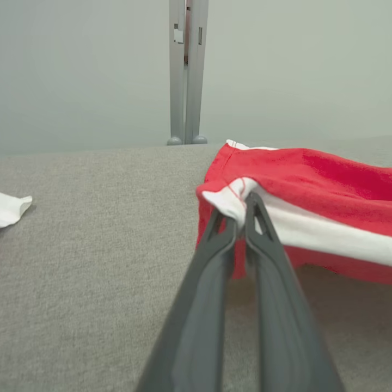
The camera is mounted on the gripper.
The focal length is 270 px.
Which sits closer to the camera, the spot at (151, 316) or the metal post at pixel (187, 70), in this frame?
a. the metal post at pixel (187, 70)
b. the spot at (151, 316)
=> b
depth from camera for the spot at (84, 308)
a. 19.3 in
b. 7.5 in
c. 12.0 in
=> b
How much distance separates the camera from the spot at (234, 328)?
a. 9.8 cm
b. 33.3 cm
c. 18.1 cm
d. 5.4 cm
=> c
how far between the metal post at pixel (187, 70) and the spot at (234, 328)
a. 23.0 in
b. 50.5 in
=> a
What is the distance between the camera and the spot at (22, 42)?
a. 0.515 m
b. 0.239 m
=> a
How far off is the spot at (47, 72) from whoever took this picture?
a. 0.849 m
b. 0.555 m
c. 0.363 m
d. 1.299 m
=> b
